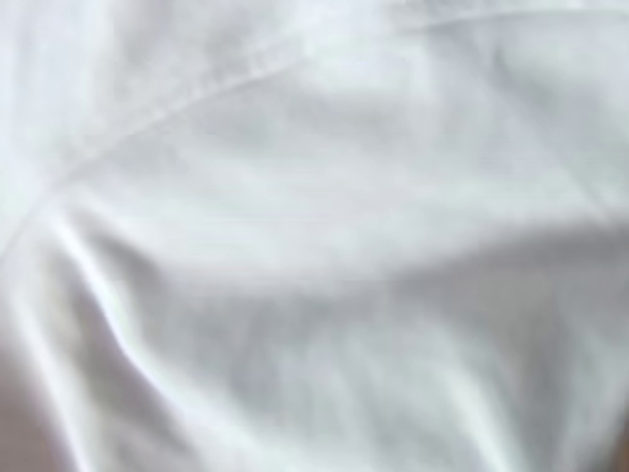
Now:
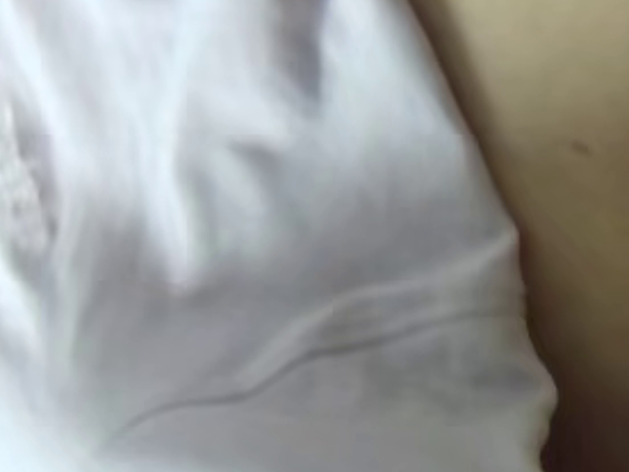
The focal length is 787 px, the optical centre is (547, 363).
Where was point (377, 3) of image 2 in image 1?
out of view
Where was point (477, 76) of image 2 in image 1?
out of view
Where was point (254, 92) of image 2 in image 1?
out of view
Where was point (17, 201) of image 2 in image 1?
out of view
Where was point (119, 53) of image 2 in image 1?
out of view
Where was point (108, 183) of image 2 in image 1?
out of view
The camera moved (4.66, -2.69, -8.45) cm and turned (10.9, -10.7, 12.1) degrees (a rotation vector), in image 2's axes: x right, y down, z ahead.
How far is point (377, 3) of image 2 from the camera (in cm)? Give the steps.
Same point in image 1: out of view, so can't triangulate
Estimated depth ≈ 14.7 cm
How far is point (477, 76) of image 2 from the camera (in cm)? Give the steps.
Same point in image 1: out of view, so can't triangulate
Estimated depth ≈ 15.6 cm
